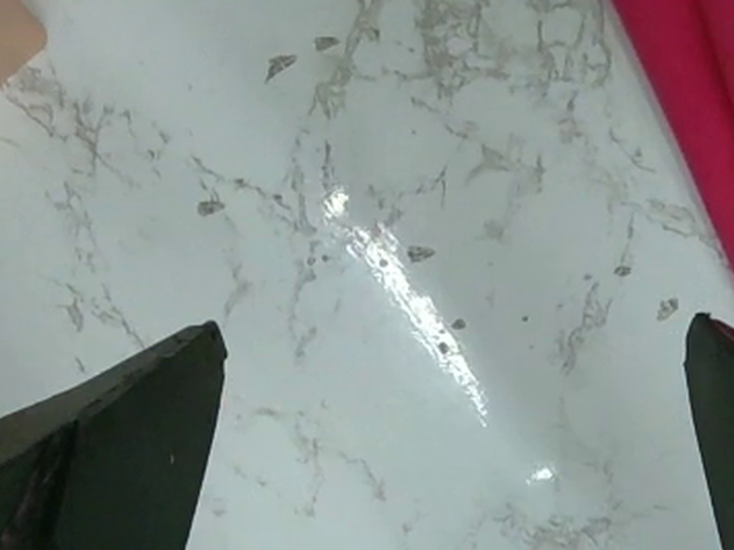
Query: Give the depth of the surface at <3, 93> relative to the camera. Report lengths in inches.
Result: 12.8in
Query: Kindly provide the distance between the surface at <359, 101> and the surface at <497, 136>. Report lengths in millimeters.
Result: 56mm
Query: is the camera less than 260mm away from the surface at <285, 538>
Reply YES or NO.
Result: NO
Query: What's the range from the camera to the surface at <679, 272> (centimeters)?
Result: 31.9cm
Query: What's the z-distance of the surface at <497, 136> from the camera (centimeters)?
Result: 31.3cm
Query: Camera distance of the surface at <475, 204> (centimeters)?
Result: 32.0cm
